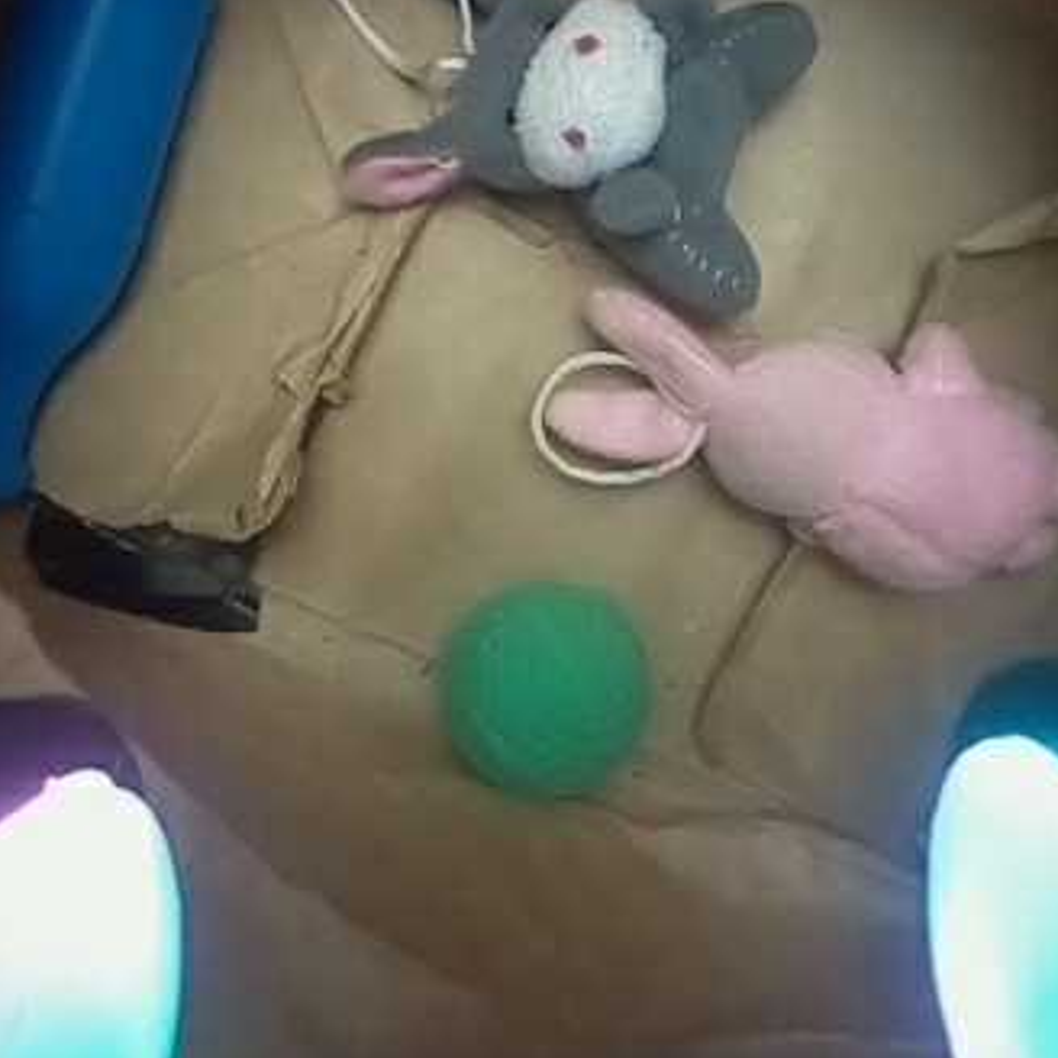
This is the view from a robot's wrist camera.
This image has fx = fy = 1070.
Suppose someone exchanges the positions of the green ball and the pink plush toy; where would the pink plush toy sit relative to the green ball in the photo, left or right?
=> Left.
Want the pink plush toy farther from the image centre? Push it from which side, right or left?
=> Left.
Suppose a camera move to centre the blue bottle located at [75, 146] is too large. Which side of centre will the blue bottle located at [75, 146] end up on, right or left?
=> Right.
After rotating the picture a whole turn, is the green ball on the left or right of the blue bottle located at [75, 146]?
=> Right.
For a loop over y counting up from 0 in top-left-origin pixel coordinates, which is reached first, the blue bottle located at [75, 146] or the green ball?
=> The blue bottle.
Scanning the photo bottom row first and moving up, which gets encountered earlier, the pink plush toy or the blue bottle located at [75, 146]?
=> The pink plush toy.
